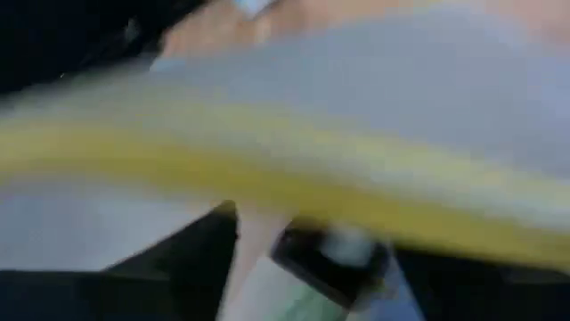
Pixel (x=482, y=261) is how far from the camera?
approx. 6.4 centimetres

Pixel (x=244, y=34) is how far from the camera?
approx. 35.0 centimetres

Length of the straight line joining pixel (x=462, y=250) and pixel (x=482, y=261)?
approx. 0.6 centimetres

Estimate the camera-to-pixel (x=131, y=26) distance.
approx. 51.4 centimetres

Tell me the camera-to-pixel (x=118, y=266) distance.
approx. 5.9 centimetres

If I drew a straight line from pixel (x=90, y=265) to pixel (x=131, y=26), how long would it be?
approx. 42.6 centimetres

